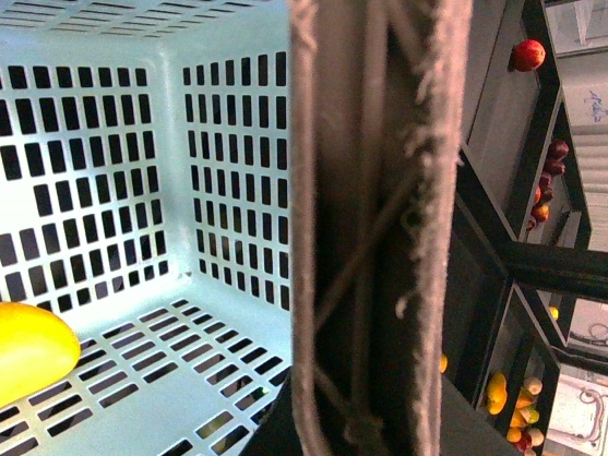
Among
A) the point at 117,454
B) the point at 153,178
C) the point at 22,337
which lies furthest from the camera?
the point at 153,178

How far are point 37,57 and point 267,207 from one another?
168 mm

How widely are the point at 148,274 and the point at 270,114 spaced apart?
17.6 cm

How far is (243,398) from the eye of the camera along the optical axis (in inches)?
11.03

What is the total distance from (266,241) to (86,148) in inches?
5.53

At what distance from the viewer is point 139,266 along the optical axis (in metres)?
0.356

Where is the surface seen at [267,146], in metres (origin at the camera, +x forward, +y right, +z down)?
(0.287, -0.023, -0.055)

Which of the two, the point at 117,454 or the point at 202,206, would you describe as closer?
the point at 117,454

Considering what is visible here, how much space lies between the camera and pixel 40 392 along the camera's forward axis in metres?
0.268

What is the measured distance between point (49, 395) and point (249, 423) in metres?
0.126

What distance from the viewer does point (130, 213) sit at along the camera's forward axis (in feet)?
1.110

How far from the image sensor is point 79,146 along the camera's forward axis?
0.298 m

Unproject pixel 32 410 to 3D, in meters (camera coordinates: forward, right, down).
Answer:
(0.258, -0.160, 0.108)

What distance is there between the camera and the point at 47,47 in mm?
265

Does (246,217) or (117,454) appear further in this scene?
(246,217)

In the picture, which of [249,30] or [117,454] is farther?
[249,30]

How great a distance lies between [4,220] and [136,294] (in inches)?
4.44

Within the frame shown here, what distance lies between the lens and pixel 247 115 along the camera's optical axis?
28.9 cm

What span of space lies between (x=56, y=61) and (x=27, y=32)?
2.2 cm

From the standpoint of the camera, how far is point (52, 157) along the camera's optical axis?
11.31 inches

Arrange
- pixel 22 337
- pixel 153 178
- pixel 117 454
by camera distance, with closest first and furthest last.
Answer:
pixel 117 454 → pixel 22 337 → pixel 153 178

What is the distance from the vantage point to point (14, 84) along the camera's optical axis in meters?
0.260

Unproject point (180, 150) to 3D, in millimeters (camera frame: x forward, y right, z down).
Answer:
(337, -95, -62)
